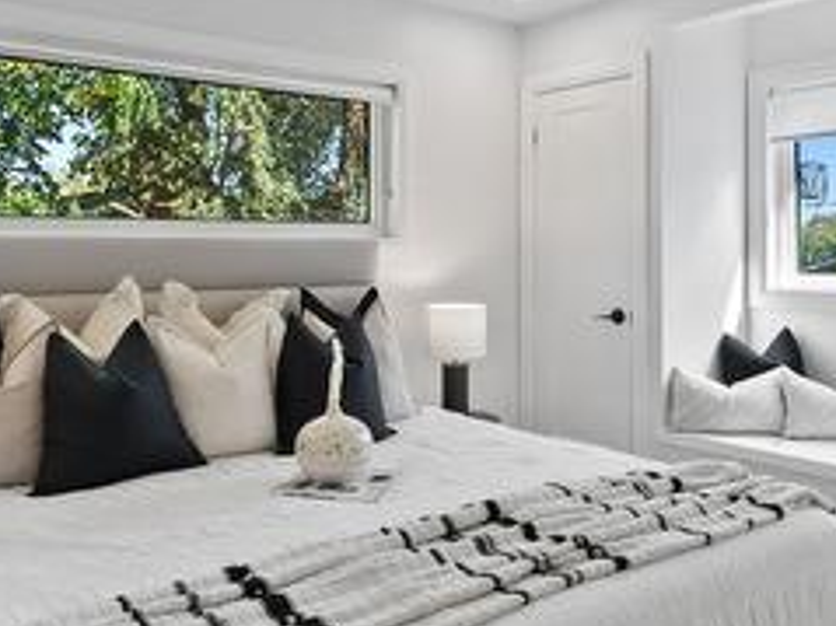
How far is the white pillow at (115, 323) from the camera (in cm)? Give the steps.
Edge pixels: (140, 287), (83, 350)
True size ~ 28.1 cm
Size in pixels = sqrt((140 - 83)**2 + (350 - 287)**2) = 85 px
Focal length ~ 840 px
Distance = focal length * true size / size in pixels = 840 * 28.1 / 85 = 277.7 cm
